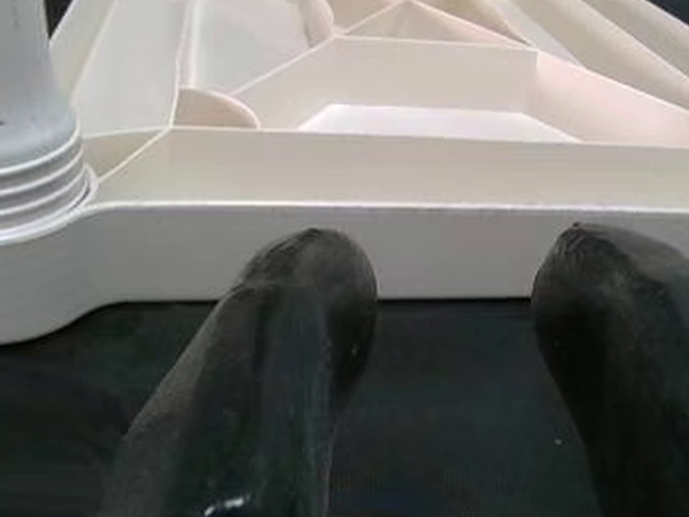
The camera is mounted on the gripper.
Point (680, 470) lies at roughly 6 centimeters from the camera.
Of the pair point (443, 295) and point (462, 443), the one farther out is point (443, 295).
The camera depth at point (68, 403) is 20 centimeters.
